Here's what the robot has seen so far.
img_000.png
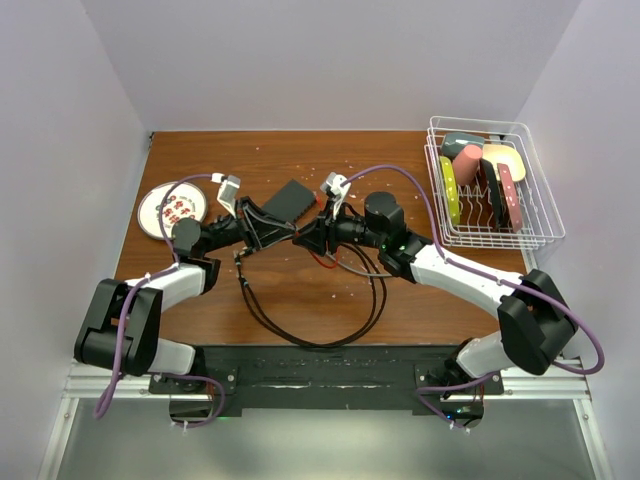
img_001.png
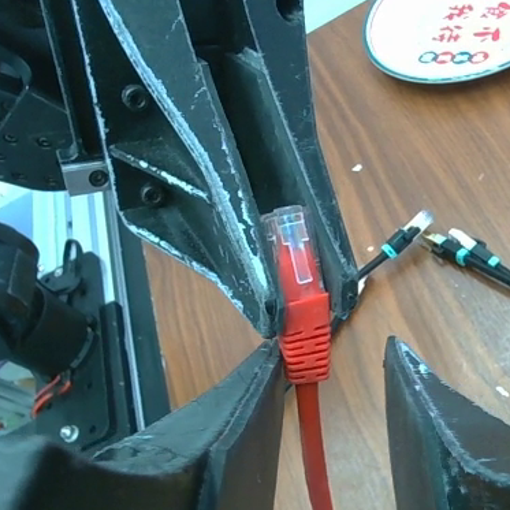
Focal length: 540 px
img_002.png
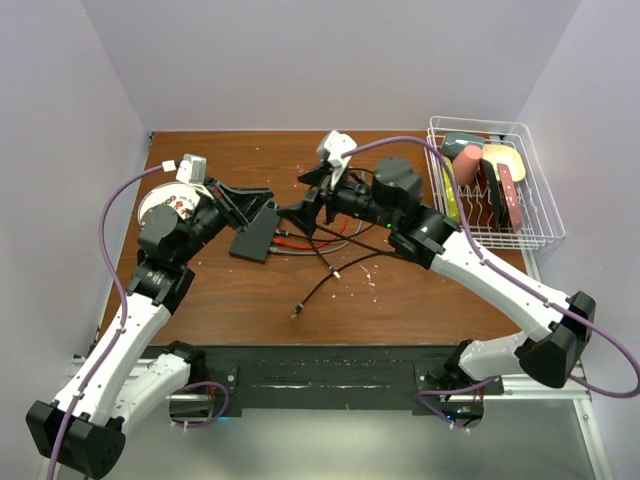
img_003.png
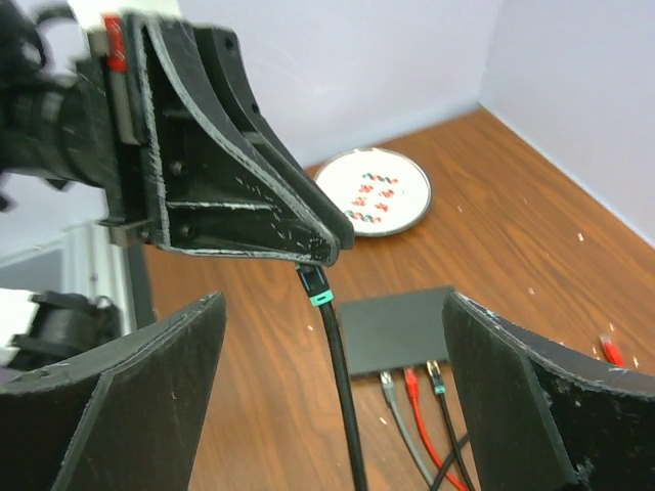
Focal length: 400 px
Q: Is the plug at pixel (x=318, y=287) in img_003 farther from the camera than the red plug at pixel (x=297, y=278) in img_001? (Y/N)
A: Y.
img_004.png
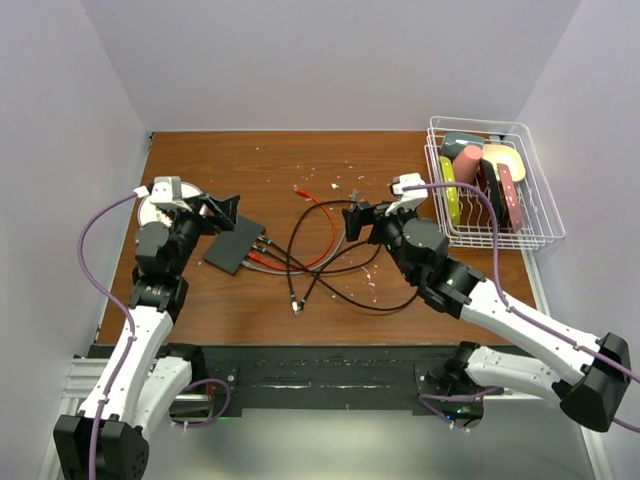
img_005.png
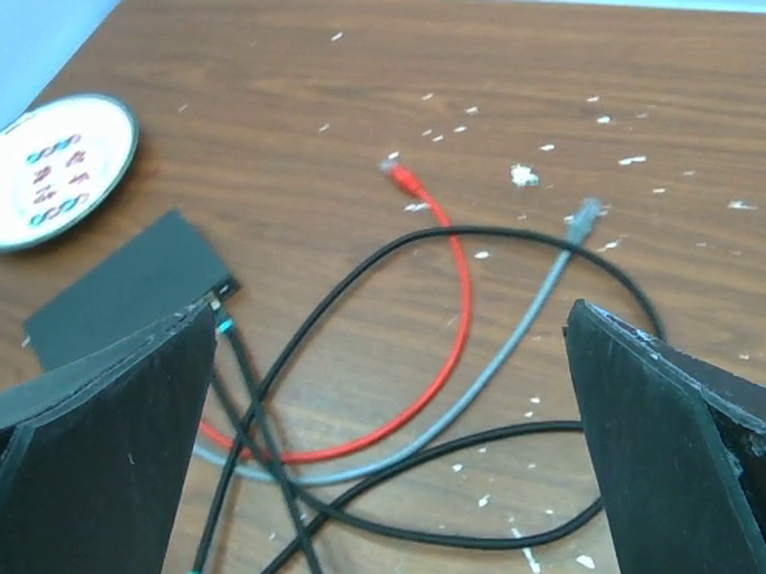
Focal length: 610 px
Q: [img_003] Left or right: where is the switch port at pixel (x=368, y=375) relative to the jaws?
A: Right.
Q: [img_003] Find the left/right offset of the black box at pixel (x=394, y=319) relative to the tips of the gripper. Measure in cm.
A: Right 7.6 cm.
